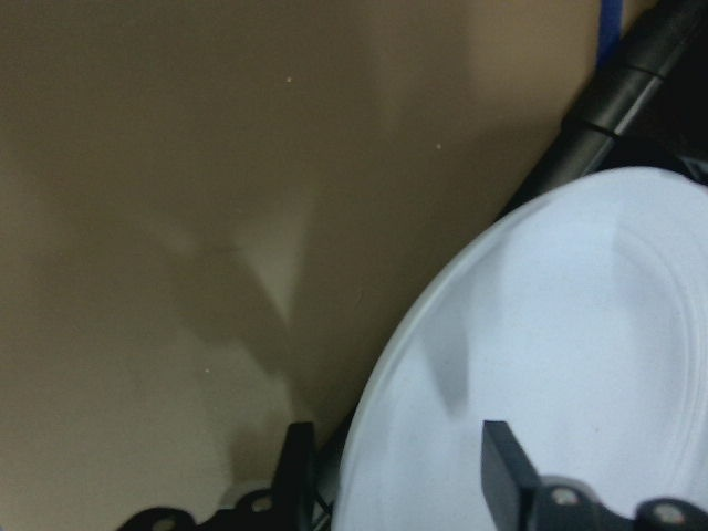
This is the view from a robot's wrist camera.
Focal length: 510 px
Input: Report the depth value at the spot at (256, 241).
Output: About 15.4 centimeters from the camera.
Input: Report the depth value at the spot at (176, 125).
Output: About 13.6 centimeters from the camera.
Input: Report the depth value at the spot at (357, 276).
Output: About 16.9 centimeters from the camera.
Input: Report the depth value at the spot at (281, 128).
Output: About 14.6 centimeters from the camera.
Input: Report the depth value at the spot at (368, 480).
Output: About 15.6 centimeters from the camera.
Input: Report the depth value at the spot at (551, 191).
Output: About 16.2 centimeters from the camera.
